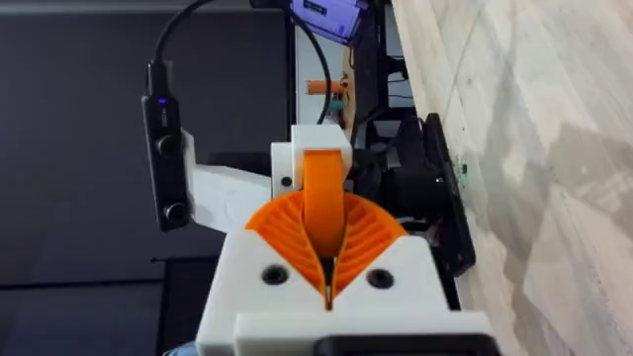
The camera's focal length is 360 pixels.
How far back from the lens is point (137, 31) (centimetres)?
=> The camera is 298 cm from point (137, 31).
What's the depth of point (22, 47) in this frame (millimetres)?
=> Approximately 2854 mm.
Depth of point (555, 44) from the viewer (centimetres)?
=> About 25 cm from the camera.
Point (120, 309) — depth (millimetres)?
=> 2173 mm.
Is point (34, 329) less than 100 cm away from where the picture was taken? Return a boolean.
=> False
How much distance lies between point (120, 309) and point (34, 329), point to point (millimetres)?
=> They're about 483 mm apart.
